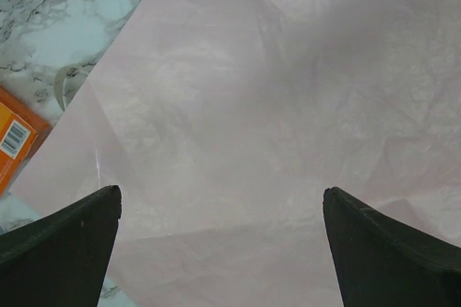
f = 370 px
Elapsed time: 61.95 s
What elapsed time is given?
61.95 s

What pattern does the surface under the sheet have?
It has a white and grey marble-like pattern with veins.

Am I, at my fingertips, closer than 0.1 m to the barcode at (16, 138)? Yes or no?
No

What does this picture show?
Two dark gripper fingers are above a thin, pale pinkish sheet spread over a marbled surface, with part of an orange box at the left edge.

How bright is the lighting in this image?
Fairly dim.

